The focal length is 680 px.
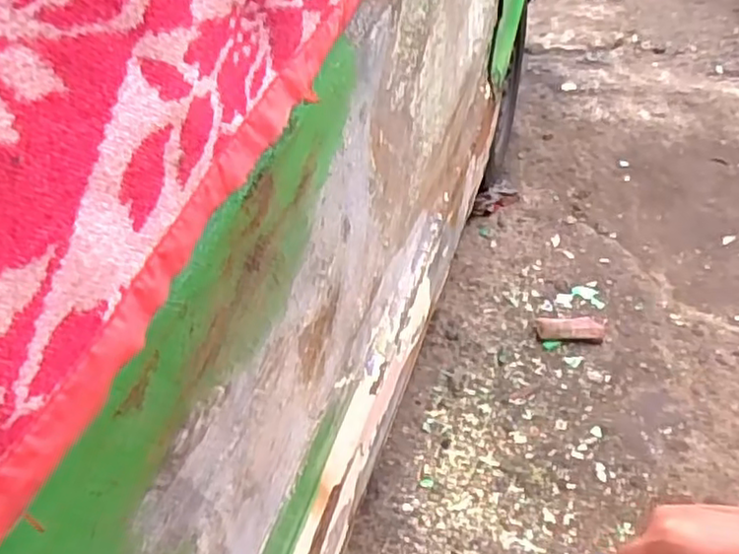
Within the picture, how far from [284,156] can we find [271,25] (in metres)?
0.084

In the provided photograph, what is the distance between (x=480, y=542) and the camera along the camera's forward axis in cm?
126.5

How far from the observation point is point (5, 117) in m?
0.229

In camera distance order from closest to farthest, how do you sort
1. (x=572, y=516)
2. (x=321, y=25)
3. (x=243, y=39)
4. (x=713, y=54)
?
(x=243, y=39) → (x=321, y=25) → (x=572, y=516) → (x=713, y=54)

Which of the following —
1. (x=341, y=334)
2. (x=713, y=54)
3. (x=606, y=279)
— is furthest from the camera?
(x=713, y=54)

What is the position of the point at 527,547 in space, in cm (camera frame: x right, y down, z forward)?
(29.0, 49.6, 125.0)

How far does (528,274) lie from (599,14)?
1180mm

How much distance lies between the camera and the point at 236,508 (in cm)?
46.7

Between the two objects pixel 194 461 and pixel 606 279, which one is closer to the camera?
pixel 194 461

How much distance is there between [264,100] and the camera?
385 millimetres

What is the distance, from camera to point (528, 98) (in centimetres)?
200.1

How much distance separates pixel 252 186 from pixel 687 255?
1.478m

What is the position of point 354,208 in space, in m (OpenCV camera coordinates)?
(-0.013, -0.059, 0.586)

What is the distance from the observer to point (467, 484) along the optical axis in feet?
4.403

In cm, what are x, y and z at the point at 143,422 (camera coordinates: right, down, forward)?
(-11.3, 7.2, 33.8)

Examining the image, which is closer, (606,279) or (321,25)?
(321,25)

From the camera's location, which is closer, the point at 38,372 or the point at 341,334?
the point at 38,372

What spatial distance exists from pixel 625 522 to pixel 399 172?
2.925 ft

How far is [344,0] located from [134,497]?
337 mm

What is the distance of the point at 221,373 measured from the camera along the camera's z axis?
0.403m

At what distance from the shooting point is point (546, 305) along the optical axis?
1571 millimetres

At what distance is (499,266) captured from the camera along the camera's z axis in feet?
5.454

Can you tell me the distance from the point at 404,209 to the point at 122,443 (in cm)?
50.9
